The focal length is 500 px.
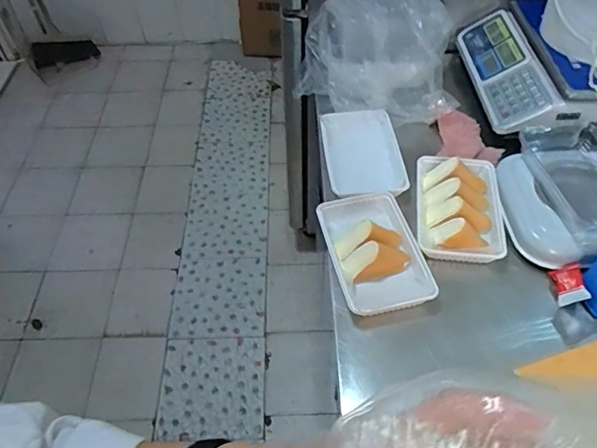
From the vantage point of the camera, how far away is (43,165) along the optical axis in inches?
74.75

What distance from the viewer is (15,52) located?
2194 mm

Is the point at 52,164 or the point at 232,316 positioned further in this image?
the point at 52,164

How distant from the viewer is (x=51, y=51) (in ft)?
7.140

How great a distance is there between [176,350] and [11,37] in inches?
62.88

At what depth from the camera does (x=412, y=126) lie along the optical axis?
0.949m

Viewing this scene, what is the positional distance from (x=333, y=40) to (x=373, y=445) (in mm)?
847

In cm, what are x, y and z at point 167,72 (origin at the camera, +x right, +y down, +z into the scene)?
(-58.5, -67.6, 223.7)

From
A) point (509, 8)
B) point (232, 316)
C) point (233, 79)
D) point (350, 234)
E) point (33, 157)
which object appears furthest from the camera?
point (233, 79)

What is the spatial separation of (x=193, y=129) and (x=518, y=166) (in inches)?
59.27

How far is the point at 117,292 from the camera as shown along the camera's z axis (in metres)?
1.590

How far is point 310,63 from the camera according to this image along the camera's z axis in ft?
3.391

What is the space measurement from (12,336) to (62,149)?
0.779 m

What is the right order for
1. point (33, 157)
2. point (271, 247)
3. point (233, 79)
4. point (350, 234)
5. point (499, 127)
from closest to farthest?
1. point (350, 234)
2. point (499, 127)
3. point (271, 247)
4. point (33, 157)
5. point (233, 79)

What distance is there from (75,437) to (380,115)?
2.416ft

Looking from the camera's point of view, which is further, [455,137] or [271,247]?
[271,247]

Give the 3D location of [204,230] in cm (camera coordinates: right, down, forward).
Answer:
(-32.8, 2.1, 174.6)

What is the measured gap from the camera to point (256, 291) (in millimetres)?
1606

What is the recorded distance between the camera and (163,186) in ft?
6.113

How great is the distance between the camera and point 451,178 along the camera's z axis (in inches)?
31.50

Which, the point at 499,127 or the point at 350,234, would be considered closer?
the point at 350,234

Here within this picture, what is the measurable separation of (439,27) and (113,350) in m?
1.227

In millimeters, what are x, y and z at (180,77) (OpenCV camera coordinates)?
(-529, -653, 2238)
